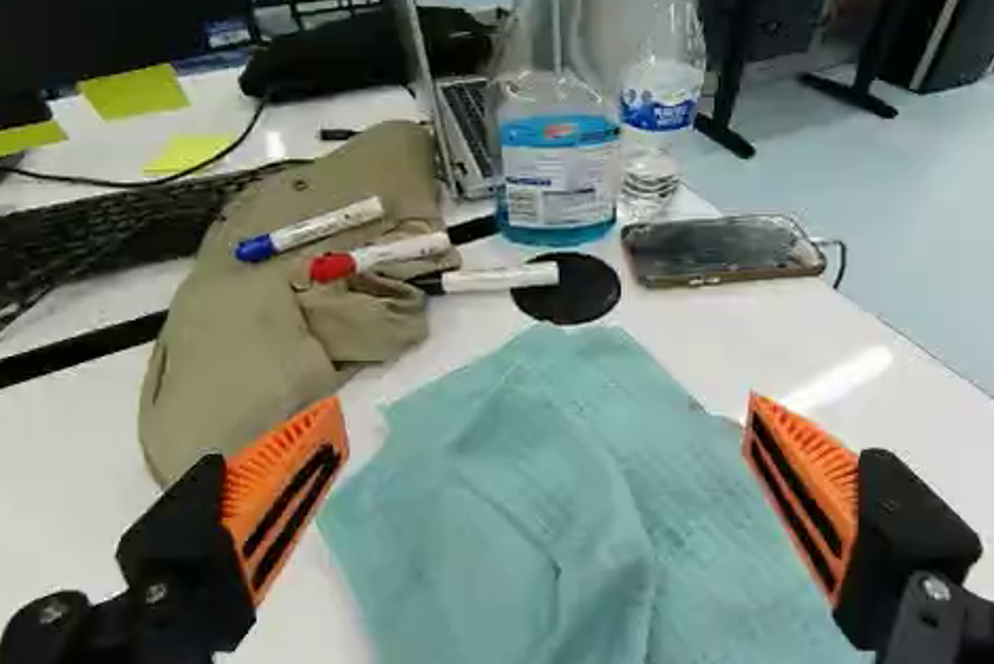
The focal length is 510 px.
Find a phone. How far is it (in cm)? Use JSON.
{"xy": [742, 247], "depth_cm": 43.3}
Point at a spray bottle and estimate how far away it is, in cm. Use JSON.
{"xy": [554, 128], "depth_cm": 38.2}
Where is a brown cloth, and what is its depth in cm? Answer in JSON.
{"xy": [257, 342], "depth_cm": 34.2}
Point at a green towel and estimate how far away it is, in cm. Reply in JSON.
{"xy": [588, 597], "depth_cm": 21.4}
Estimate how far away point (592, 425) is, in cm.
28.7
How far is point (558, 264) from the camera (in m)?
0.436
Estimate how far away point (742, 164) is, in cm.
218.7
